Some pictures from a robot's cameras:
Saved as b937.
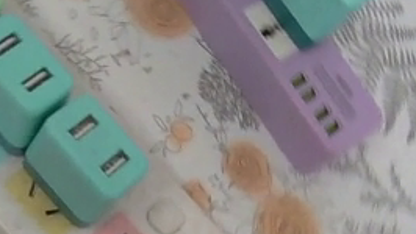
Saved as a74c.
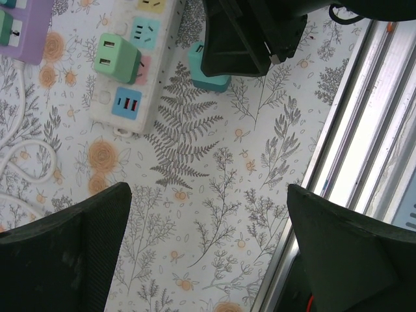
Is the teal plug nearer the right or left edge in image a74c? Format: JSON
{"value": "left"}
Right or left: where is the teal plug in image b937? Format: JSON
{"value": "left"}
